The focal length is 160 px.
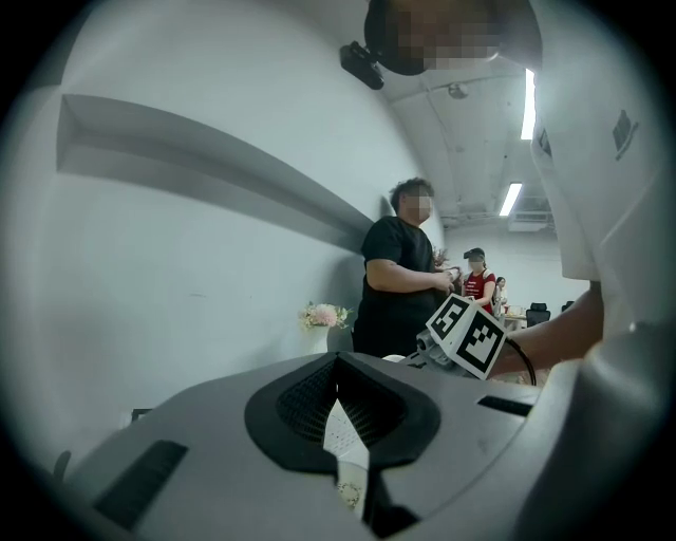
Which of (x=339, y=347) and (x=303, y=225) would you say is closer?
(x=303, y=225)

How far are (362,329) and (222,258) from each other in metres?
0.652

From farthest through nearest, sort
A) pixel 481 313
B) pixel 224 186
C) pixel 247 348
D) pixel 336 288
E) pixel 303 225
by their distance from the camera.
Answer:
pixel 336 288
pixel 303 225
pixel 247 348
pixel 224 186
pixel 481 313

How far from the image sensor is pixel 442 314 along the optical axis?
18.6 centimetres

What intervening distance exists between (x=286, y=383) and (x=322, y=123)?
868mm

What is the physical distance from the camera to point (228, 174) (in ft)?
1.476

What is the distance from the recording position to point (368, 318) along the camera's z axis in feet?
2.330

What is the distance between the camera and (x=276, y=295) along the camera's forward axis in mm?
614

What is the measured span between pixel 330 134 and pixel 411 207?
0.550 m

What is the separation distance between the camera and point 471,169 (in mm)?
2049

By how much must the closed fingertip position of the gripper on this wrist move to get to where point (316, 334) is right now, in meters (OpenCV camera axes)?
(-0.077, 0.143, 0.356)

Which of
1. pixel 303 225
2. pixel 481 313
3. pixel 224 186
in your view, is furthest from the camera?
pixel 303 225

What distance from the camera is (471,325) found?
0.131 metres

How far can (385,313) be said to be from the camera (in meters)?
0.659

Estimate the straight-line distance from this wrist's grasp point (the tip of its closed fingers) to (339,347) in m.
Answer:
0.875

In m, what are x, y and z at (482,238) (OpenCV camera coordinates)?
(3.707, -0.835, 3.276)

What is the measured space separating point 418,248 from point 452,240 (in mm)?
4159

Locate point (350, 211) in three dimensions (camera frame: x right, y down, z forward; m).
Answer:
(0.056, -0.295, 0.774)

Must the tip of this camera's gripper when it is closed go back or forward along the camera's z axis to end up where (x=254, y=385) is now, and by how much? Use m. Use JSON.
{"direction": "back", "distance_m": 0.054}

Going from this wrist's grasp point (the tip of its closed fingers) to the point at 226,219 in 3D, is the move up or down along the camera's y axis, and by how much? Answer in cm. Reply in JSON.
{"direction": "up", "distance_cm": 22.9}

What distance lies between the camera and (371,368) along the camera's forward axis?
0.078m

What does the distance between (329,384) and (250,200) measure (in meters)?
0.635

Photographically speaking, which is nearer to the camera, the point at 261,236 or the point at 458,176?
the point at 261,236

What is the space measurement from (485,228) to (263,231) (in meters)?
4.983

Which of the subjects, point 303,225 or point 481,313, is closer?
point 481,313

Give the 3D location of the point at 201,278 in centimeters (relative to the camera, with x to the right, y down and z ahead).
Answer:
(-43.7, 2.5, 41.4)

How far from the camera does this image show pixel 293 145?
1.514 feet
